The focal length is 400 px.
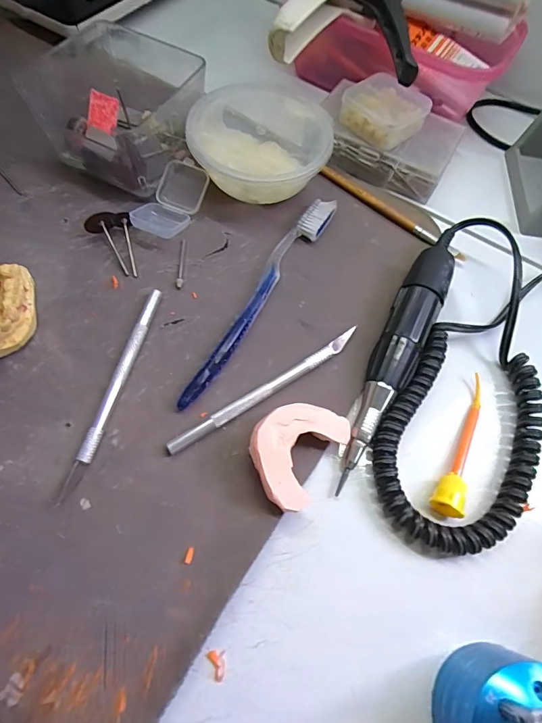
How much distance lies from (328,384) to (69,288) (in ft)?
0.61

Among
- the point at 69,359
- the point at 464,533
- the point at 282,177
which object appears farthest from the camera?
the point at 282,177

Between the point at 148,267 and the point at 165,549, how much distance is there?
0.18 meters

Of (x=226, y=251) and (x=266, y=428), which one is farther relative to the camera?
(x=226, y=251)

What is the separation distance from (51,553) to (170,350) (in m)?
0.13

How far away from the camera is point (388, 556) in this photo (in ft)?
0.70

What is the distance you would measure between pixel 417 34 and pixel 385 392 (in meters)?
0.32

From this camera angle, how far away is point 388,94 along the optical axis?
31.1cm

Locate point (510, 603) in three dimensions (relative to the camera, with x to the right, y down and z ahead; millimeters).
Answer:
(125, 126, 207)

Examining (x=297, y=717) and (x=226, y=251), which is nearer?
(x=297, y=717)

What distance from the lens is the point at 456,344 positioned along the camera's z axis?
26.2 cm

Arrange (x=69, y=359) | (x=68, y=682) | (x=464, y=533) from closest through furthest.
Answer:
1. (x=68, y=682)
2. (x=464, y=533)
3. (x=69, y=359)

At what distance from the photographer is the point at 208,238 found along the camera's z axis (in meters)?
0.29

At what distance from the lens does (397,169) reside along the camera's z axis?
31.5cm

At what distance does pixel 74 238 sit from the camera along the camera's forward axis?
285 mm

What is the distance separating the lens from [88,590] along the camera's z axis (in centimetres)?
19.7

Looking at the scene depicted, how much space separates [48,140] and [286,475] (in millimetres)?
302

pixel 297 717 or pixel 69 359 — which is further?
pixel 69 359

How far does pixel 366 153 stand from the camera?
0.31 metres

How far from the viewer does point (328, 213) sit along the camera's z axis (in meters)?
0.30

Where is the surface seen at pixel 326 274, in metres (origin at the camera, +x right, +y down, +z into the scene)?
(0.040, -0.063, 0.287)

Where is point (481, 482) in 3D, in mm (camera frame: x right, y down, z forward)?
(123, 71, 232)
